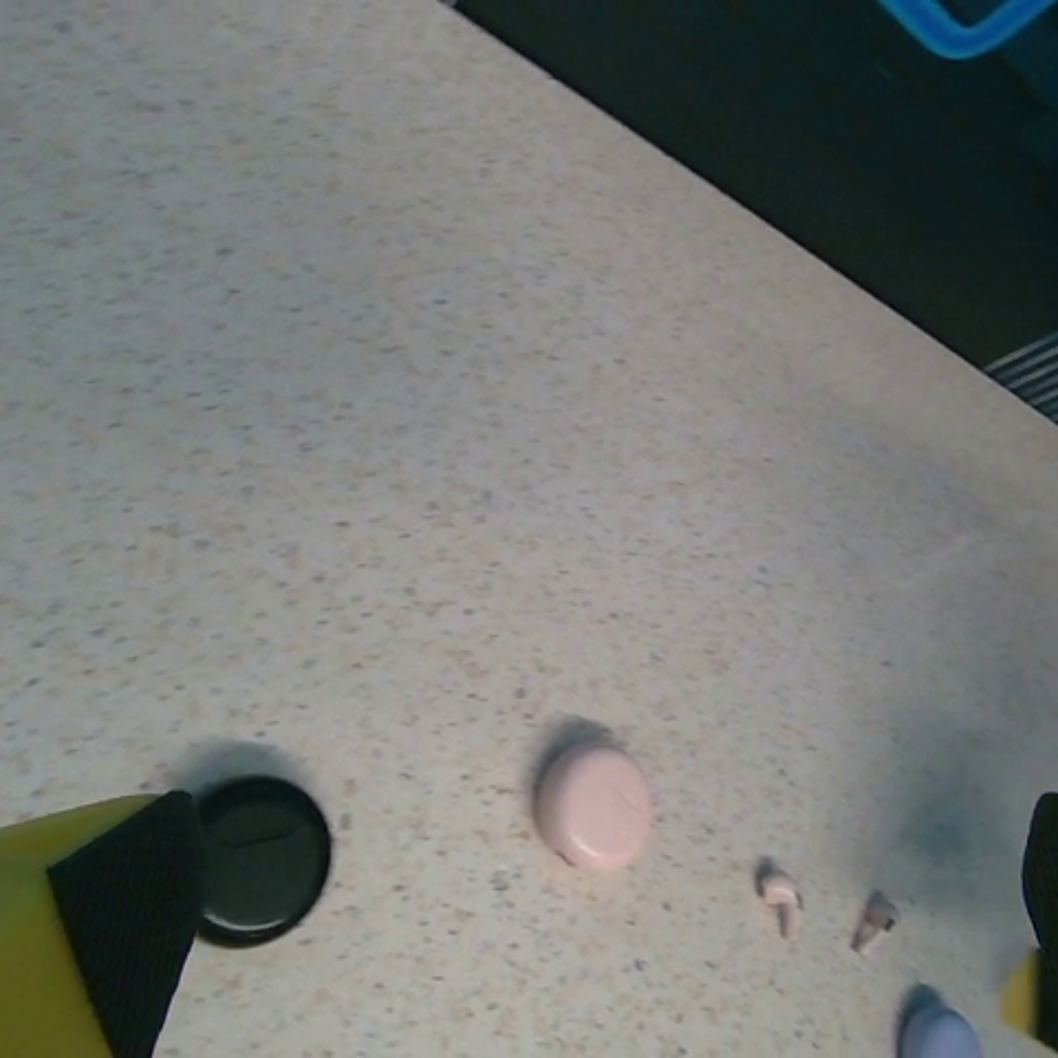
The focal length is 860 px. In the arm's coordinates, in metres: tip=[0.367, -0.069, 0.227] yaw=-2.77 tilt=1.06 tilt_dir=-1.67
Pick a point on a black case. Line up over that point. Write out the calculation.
Black case: at (258, 856)
Going straight down, the gripper lands at: (152, 879)
Error right in the picture ~ 0.023 m
Error up in the picture ~ 0.007 m
Picture right, in the arm's axes = (cos(yaw), sin(yaw)) = (cos(-2.77), sin(-2.77)) = (-0.932, -0.363)
Picture up, in the arm's axes = (-sin(yaw), cos(yaw)) = (0.363, -0.932)
Move = error right * picture right + error up * picture up = 0.023 * (-0.932, -0.363) + 0.007 * (0.363, -0.932) = (-0.019, -0.015) m
Goal = tip + move = (0.367, -0.069) + (-0.019, -0.015) = (0.348, -0.084) m
Distance to move = sqrt((-0.019)**2 + (-0.015)**2) = 0.024 m
Lined up before moving (within 0.02 m)? 0.024 >= 0.02, so no
